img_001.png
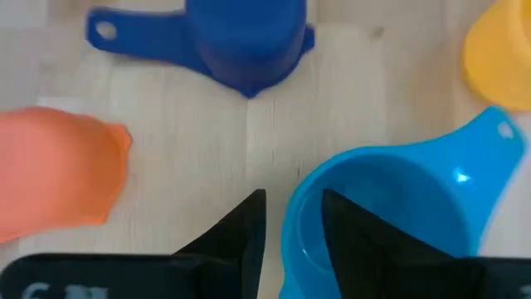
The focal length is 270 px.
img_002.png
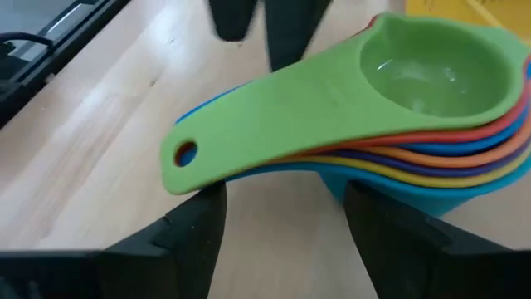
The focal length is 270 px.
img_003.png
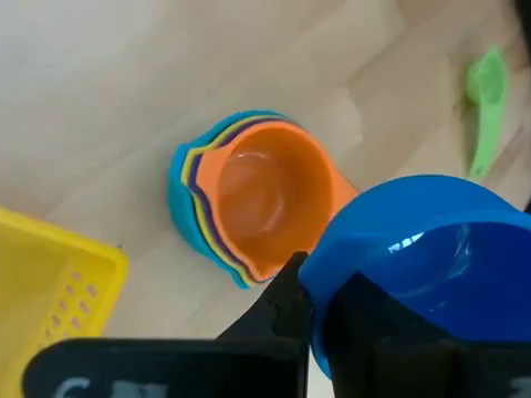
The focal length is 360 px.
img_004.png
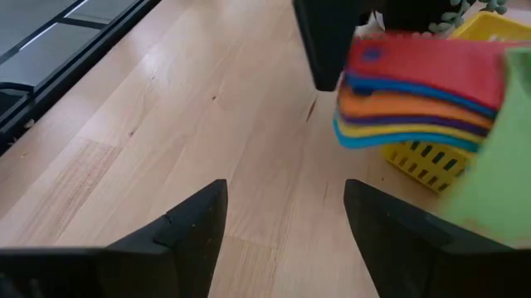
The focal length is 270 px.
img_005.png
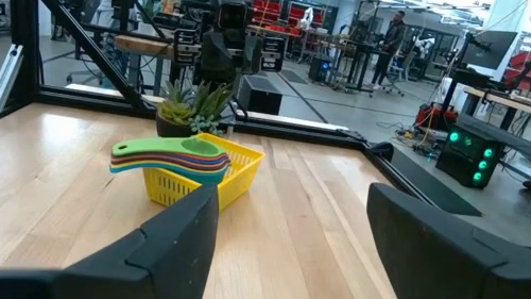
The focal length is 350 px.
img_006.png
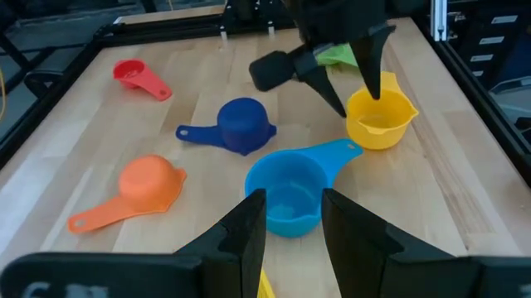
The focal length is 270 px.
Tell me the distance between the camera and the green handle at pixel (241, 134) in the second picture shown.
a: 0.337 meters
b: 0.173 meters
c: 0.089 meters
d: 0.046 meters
c

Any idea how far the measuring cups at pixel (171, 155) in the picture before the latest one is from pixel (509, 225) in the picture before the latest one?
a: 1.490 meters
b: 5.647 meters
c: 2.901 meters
c

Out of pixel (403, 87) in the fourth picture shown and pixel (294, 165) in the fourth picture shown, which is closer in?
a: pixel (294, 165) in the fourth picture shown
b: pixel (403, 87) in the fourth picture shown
b

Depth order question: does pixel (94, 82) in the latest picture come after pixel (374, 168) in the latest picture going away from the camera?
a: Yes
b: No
a

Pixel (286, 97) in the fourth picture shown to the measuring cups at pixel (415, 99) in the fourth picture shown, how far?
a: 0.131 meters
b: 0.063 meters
a

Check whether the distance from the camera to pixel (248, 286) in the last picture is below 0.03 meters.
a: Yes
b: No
b

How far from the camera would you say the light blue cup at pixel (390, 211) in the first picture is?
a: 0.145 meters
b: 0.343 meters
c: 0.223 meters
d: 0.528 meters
a

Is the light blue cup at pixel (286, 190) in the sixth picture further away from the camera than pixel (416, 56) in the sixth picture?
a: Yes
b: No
b

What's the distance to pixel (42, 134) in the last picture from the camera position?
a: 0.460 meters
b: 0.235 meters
a

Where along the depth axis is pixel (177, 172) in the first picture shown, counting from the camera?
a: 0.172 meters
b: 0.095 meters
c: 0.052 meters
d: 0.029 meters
a

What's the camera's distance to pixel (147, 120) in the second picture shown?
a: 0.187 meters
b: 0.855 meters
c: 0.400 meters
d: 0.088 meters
a

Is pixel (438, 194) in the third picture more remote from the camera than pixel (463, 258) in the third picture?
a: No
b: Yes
a

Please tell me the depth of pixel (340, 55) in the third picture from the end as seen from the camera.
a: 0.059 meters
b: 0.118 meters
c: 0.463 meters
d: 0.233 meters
b

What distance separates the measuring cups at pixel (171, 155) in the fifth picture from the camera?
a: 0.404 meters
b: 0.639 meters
a

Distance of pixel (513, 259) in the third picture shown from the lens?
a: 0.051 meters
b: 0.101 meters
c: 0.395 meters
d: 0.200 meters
b

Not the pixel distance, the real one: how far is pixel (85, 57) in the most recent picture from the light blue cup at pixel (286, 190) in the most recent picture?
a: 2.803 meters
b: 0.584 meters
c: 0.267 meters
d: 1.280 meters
b

